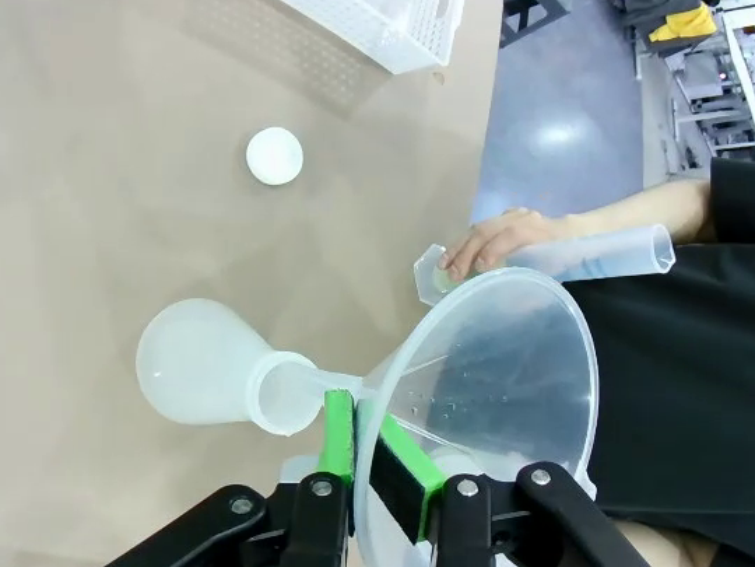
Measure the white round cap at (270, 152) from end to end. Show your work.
True span: about 5.4 cm
Edge pixels: (254, 136), (295, 177)
Apparent span = sqrt((295 - 254)^2 + (177 - 136)^2) = 58 px
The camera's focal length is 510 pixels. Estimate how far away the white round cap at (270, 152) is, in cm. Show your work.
Distance from the camera = focal length * true span / apparent span = 510 * 5.4 / 58 = 47.5 cm
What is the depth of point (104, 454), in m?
0.370
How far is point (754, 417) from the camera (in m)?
0.349
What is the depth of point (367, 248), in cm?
52.8
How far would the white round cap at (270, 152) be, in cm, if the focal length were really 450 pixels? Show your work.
Distance from the camera = focal length * true span / apparent span = 450 * 5.4 / 58 = 41.9 cm
